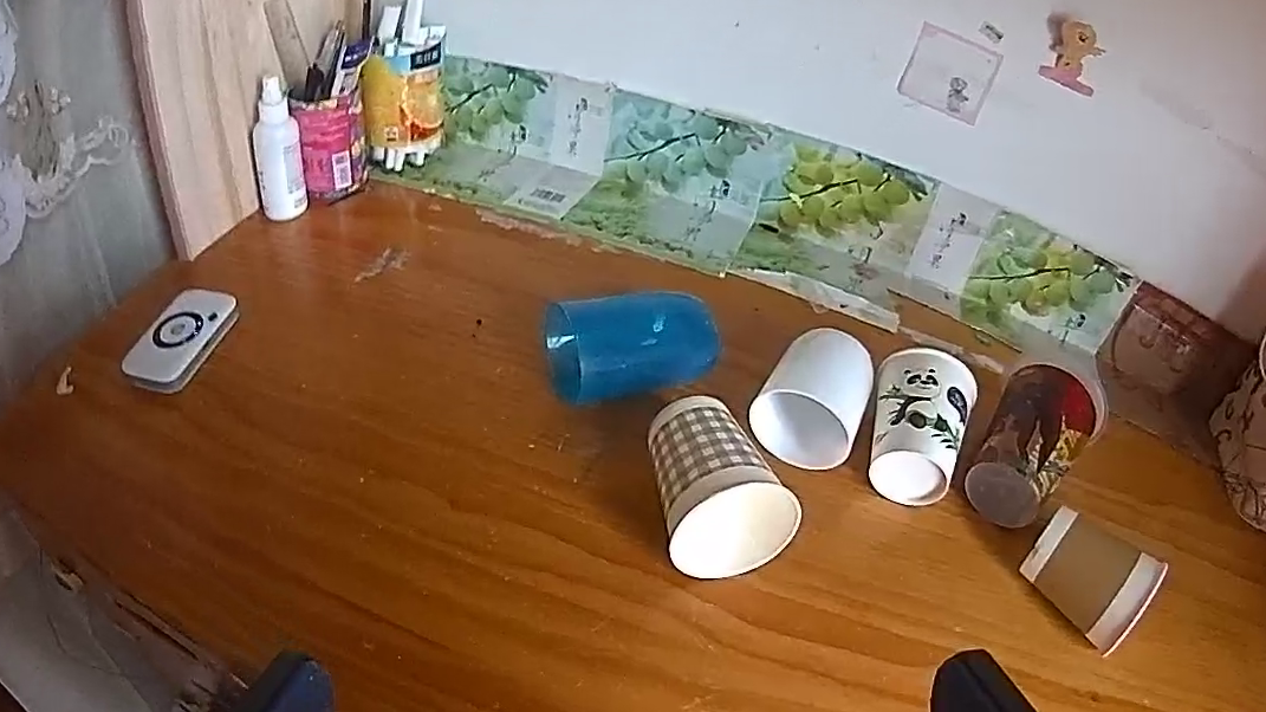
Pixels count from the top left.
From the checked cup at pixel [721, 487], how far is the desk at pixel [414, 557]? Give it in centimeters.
16.6
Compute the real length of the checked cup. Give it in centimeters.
10.1
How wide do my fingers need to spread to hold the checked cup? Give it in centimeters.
6.0
